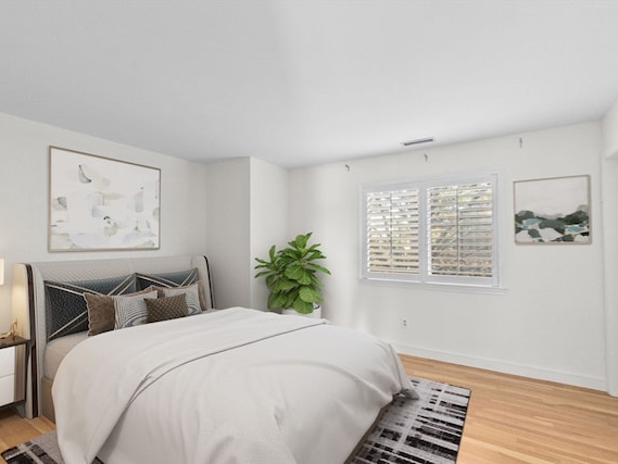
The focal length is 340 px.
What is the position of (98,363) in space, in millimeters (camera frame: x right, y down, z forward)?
(-1318, 822, 2143)

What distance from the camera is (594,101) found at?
2697 millimetres

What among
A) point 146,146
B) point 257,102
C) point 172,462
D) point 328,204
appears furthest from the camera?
point 328,204

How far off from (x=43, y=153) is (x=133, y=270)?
1.35m

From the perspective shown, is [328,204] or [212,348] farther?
[328,204]

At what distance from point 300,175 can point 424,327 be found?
2.61 meters

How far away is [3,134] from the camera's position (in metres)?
2.90

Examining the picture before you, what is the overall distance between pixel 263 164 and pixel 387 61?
271cm

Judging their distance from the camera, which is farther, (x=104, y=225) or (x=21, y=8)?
(x=104, y=225)

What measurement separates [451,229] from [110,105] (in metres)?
3.52

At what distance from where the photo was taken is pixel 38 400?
269 cm

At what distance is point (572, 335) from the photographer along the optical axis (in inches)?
126

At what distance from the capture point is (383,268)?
169 inches

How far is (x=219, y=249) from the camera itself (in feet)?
14.9

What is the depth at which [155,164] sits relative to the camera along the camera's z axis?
4110 millimetres

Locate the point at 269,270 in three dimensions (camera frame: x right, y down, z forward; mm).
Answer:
(-502, 487, 4381)

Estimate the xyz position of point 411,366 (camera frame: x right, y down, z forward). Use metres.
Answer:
(1.10, 1.45, 3.67)

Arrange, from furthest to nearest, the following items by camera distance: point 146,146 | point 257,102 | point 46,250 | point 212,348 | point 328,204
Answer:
point 328,204, point 146,146, point 46,250, point 257,102, point 212,348

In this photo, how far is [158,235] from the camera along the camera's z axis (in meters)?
4.09

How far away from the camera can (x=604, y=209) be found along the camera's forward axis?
304 centimetres

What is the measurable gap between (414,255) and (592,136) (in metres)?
2.02

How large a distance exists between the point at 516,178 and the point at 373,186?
1577mm
